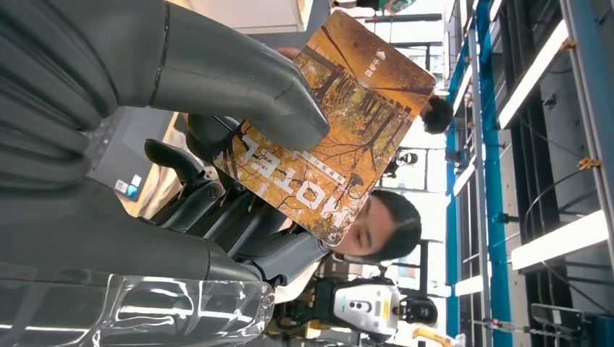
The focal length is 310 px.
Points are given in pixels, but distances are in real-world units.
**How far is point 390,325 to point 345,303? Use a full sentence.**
Point 345,303 lies at a distance from point 390,325 of about 30 centimeters.

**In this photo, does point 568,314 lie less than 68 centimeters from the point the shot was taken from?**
no

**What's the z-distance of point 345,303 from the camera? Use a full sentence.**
Measured from the camera, point 345,303 is 186 centimeters away.

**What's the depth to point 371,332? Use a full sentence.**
The estimated depth of point 371,332 from the camera is 185 centimeters.

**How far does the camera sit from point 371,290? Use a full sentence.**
Seen from the camera, point 371,290 lies at a depth of 186 centimeters.

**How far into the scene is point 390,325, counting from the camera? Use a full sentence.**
Point 390,325 is at a depth of 184 centimeters.

